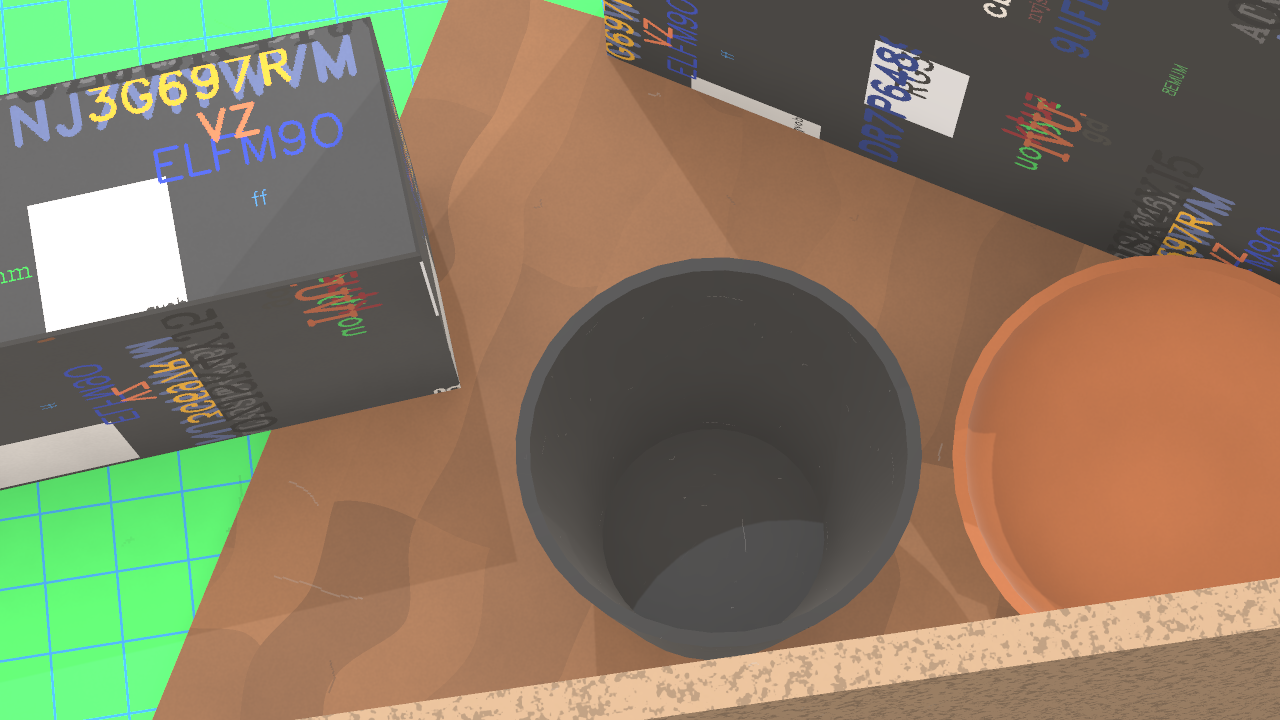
How far into the scene is the cup located at 718,454, counting from the camera?
=> 54.3 cm
Taking depth into account, what's the distance between the bowl located at 1126,436 and the cup located at 718,454?
=> 10.0 cm
Please report the distance between the lens and the bowl located at 1126,436.
=> 54.3 cm
When you look at this photo, can you tell me which of the two, the spot at 1107,250 or the spot at 380,102, is positioned farther away from the camera that took it?
=> the spot at 1107,250
Find the distance between the spot at 1114,275 and the spot at 273,173.
=> 20.2 cm
What's the as-the-crow-flies distance from the spot at 125,64 to the spot at 380,102?
=> 13.6 cm
